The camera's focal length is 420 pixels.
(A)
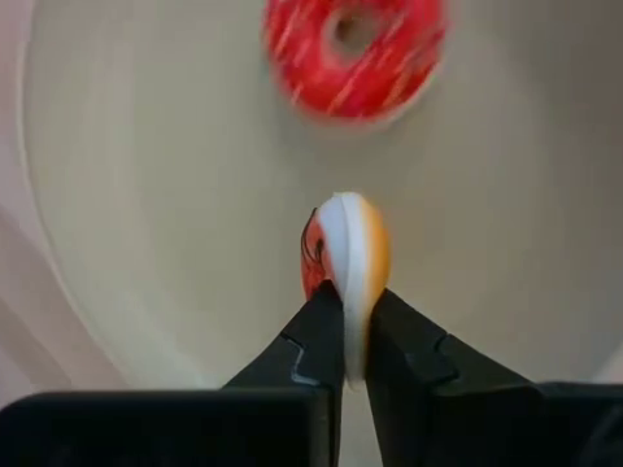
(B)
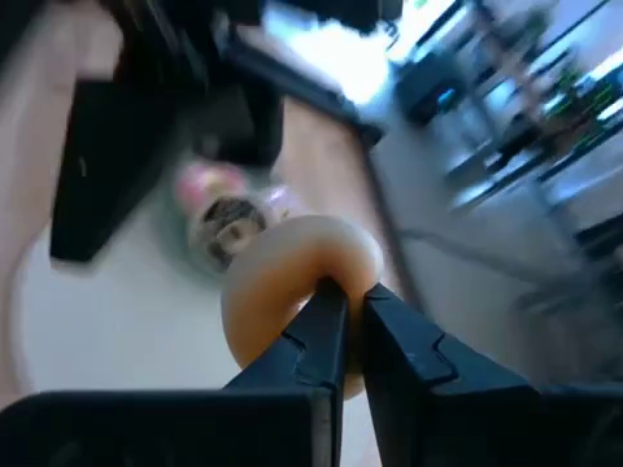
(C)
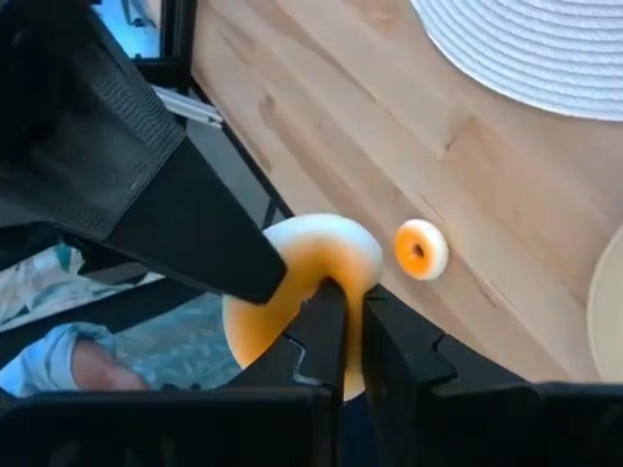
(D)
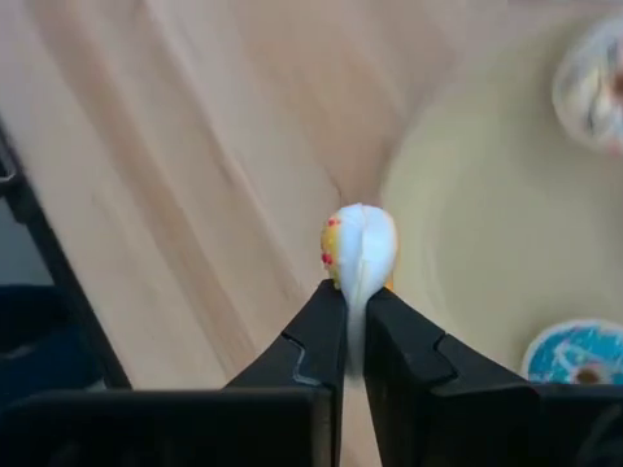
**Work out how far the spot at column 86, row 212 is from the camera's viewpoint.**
27.4 cm

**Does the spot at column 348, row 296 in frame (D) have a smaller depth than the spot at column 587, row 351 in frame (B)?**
yes

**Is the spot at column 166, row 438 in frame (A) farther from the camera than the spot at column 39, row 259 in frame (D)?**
no

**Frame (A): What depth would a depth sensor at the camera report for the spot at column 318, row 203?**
13.4 cm

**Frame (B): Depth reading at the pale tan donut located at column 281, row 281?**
10.1 cm

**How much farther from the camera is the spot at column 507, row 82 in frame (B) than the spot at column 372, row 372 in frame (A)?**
374.6 cm

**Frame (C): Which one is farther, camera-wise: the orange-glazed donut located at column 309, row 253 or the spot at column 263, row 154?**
the spot at column 263, row 154

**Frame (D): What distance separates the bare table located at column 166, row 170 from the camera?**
25.1 cm

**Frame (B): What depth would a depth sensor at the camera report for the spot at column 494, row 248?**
341.9 cm

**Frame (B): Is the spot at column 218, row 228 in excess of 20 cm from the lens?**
yes

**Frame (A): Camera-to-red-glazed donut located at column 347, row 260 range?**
9.1 cm

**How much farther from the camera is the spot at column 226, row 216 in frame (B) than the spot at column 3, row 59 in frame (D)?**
10.2 cm

